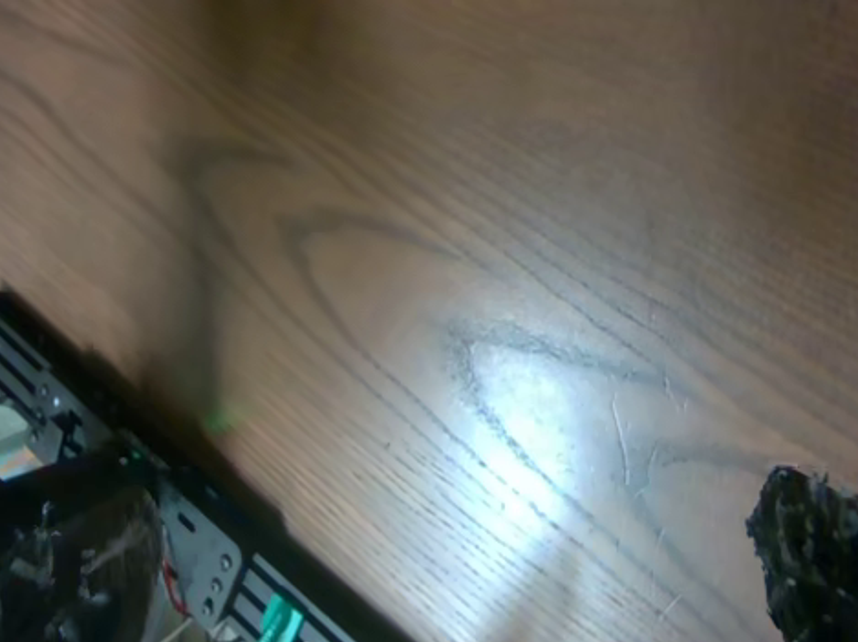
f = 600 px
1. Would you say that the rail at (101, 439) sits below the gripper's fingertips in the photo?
no
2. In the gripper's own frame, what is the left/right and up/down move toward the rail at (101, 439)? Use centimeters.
21.7 to the left and 15.0 down
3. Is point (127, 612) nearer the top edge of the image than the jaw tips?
no
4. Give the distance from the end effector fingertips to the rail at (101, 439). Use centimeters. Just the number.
35.6
